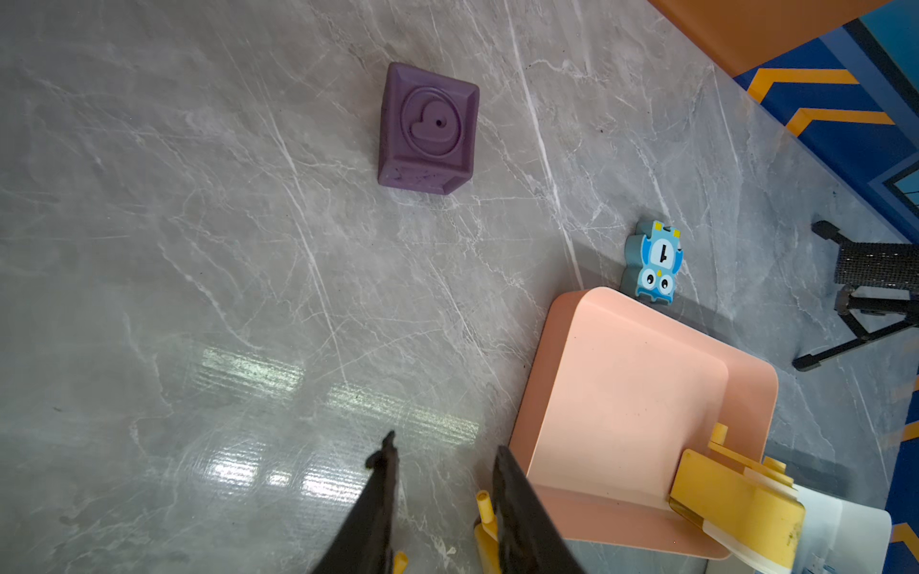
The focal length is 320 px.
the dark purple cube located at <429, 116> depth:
8 inches
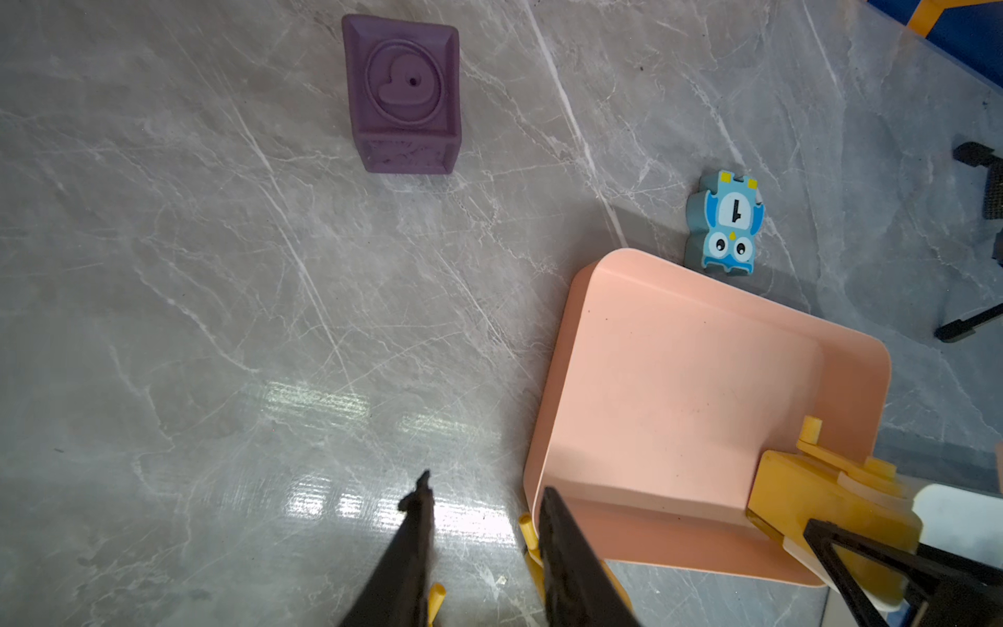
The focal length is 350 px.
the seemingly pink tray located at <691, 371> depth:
11 inches
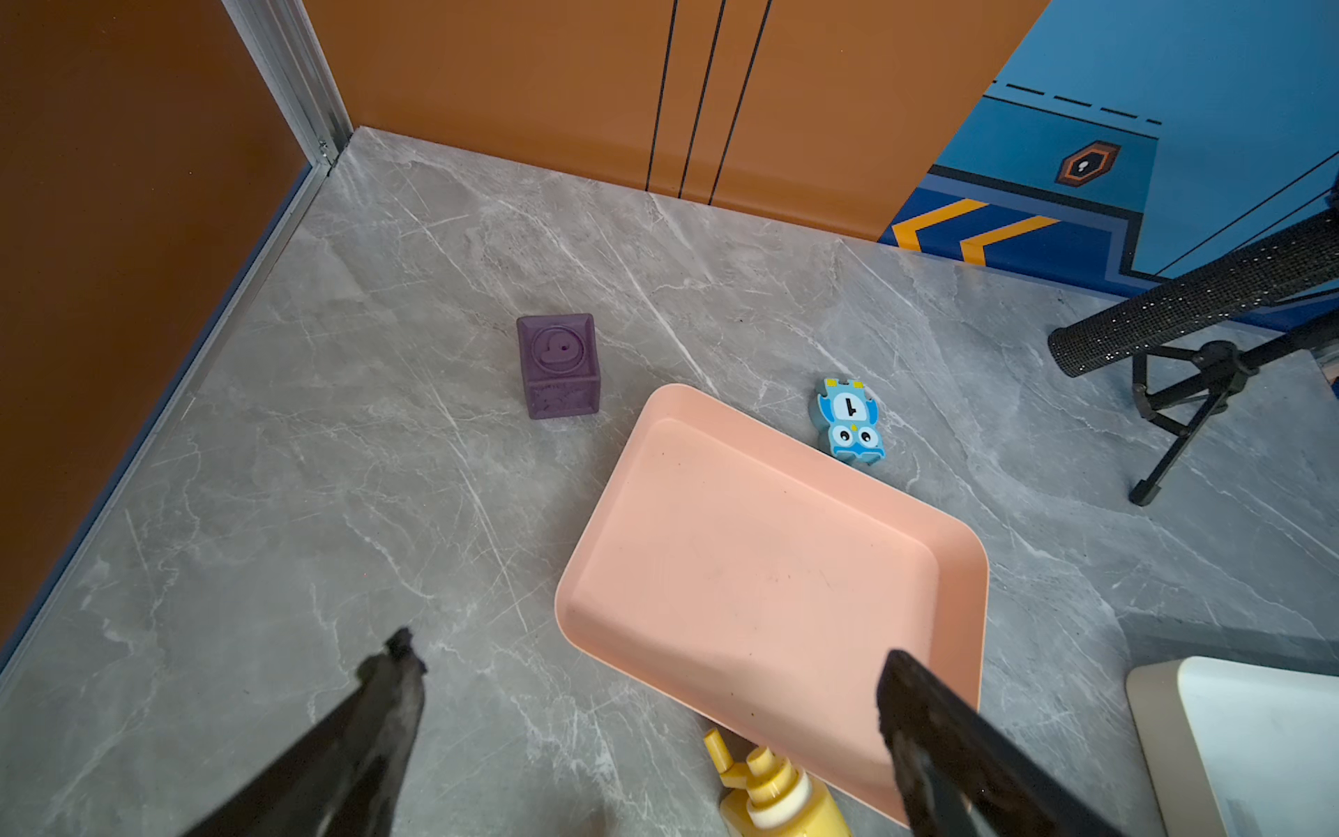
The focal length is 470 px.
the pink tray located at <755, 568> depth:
14 inches
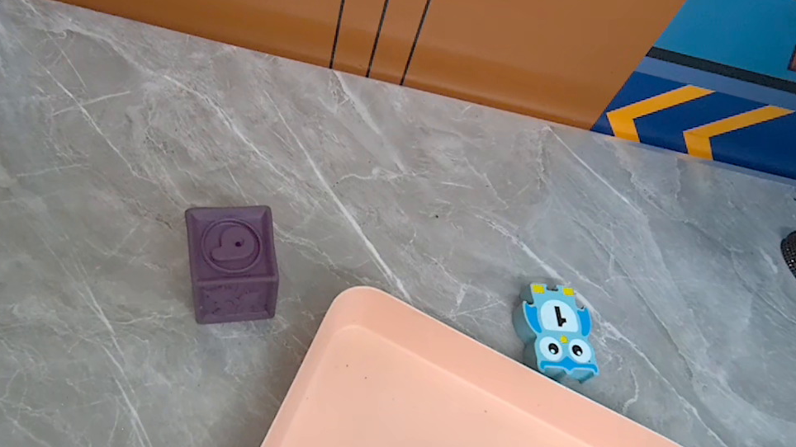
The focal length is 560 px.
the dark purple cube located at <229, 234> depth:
14 inches
